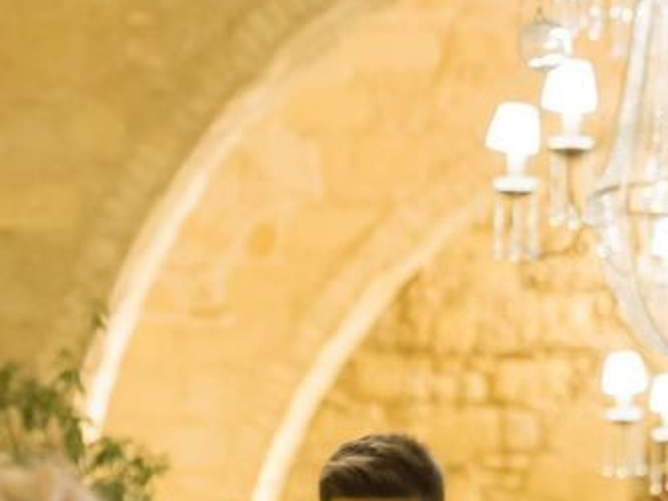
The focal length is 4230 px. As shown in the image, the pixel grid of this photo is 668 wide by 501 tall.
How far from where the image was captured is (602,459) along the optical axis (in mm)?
21617

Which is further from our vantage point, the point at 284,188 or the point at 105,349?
the point at 284,188

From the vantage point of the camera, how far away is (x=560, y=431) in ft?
71.5

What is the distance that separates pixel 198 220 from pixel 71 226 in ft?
16.6

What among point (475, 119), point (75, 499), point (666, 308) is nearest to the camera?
point (75, 499)

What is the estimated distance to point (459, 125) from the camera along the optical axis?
1864 centimetres

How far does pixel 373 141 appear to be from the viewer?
18.9 metres

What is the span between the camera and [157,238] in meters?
13.9

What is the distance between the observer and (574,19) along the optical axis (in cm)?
1317

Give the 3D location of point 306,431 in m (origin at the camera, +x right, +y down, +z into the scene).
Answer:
(-0.14, 0.93, 21.66)

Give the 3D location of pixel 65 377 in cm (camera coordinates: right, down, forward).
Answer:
(-69, 33, 1089)

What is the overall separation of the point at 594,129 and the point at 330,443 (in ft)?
8.73

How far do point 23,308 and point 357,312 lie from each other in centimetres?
558

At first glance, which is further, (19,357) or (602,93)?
(602,93)

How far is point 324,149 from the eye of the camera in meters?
19.0

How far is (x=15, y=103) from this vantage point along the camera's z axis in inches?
560

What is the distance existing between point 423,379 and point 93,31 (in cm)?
789

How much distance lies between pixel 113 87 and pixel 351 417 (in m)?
7.86

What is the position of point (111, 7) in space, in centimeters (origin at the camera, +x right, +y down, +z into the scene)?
(-74, -81, 1408)

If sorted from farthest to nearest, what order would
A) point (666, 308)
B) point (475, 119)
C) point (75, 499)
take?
point (475, 119) > point (666, 308) > point (75, 499)

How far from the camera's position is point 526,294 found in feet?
71.6

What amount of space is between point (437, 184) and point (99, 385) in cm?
491

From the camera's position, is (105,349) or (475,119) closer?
(105,349)
